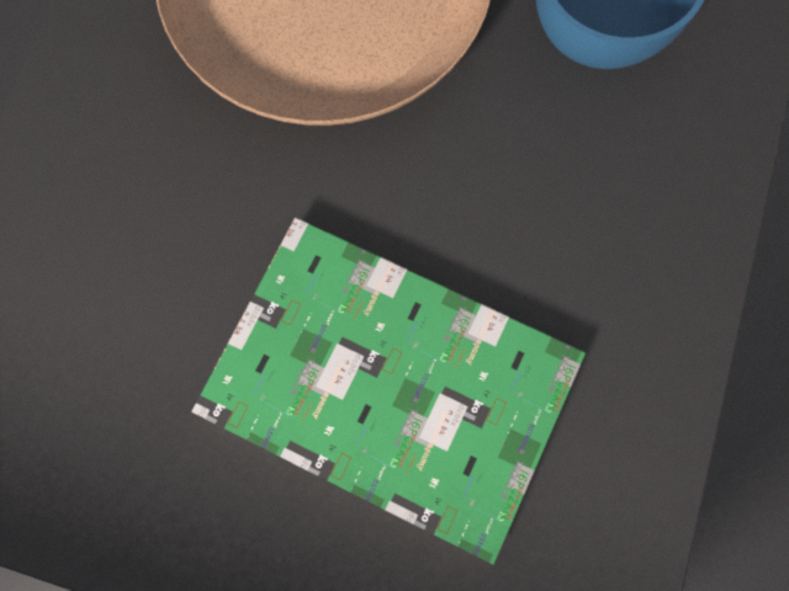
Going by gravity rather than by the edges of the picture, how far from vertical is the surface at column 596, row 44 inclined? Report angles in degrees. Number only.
1
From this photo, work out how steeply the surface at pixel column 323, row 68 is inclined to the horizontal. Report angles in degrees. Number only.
0
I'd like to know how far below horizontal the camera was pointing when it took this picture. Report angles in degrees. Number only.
78
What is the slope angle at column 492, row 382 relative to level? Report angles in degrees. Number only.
0
